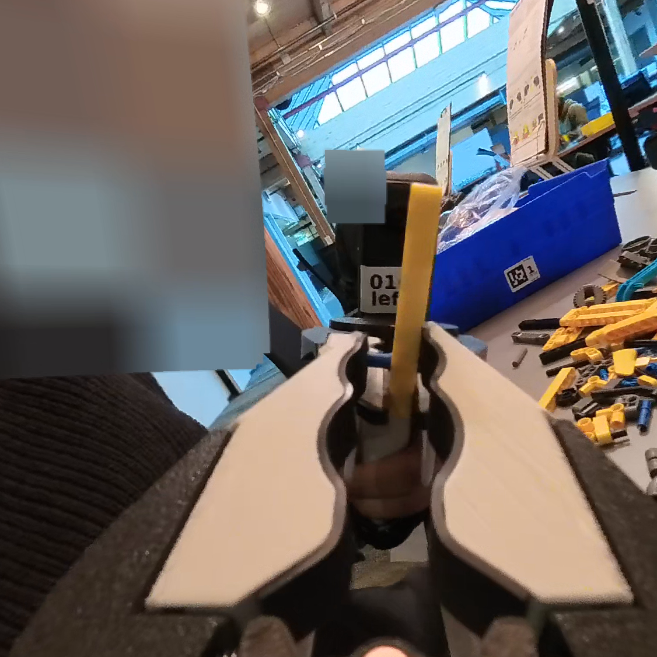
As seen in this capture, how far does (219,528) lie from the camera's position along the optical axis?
74 mm

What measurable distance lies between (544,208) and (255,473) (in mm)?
550

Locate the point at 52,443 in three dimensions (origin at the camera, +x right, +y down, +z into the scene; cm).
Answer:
(-13.0, 6.0, 24.6)

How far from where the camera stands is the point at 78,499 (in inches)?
9.03

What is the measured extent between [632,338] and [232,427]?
320 millimetres

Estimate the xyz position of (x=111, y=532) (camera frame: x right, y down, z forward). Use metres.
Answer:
(-0.033, 0.033, 0.075)

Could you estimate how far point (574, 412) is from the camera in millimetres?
268

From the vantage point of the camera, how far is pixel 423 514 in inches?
10.83

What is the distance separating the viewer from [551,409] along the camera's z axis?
294 millimetres

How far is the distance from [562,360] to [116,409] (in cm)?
31.5

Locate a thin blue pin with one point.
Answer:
(377, 359)

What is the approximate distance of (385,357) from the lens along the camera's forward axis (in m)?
0.15

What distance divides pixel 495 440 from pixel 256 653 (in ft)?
0.18

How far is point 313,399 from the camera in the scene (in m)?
0.10

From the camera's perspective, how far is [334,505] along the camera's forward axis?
0.247 ft

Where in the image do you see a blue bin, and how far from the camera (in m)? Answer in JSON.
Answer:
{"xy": [523, 256], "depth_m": 0.549}
